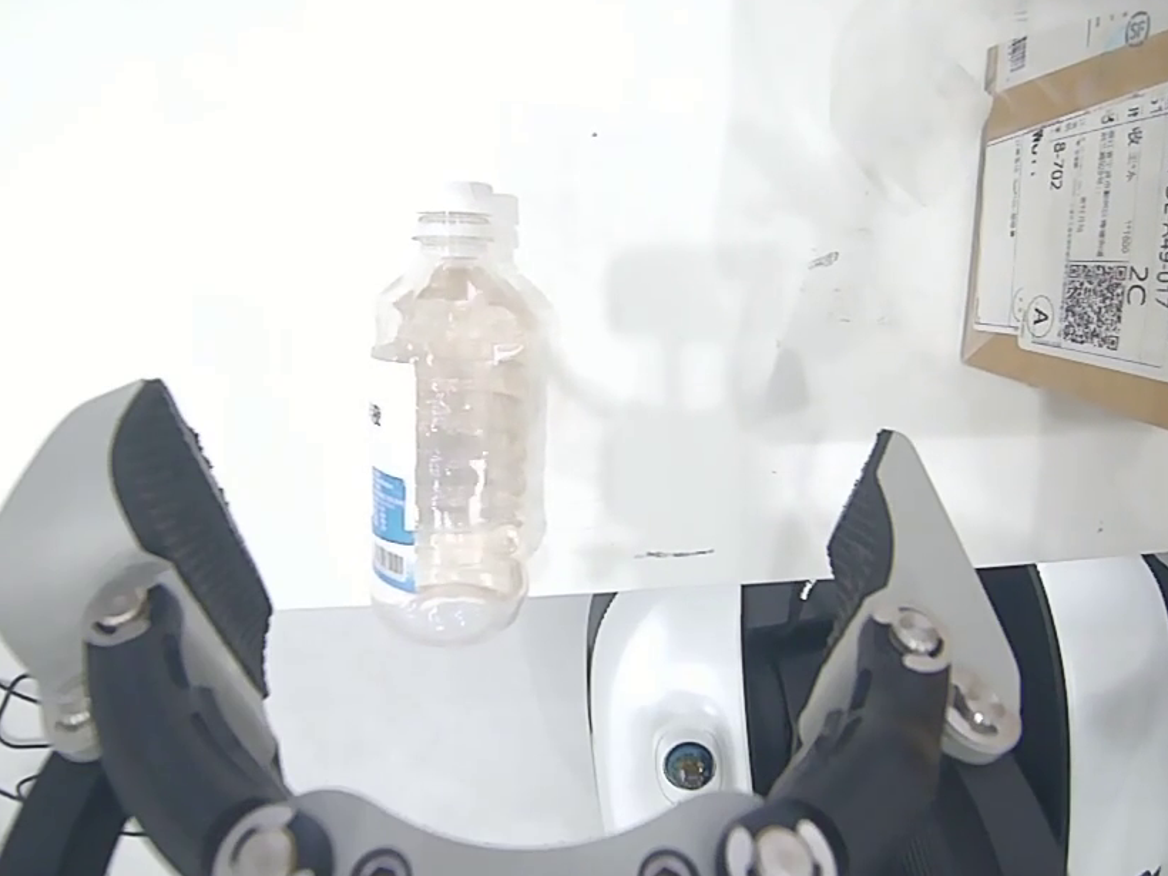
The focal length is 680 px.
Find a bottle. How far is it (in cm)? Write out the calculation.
Position in the image: (459, 342)
Edges: (451, 643), (460, 184)
Apparent size = √((460 - 451)² + (643 - 184)²) = 459 px
Physical size ≈ 19.0 cm
Distance = focal length · physical size / apparent size = 680 · 19.0 / 459 = 28.1 cm
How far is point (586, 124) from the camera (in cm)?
28.3
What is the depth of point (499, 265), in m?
0.297
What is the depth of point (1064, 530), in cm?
30.3
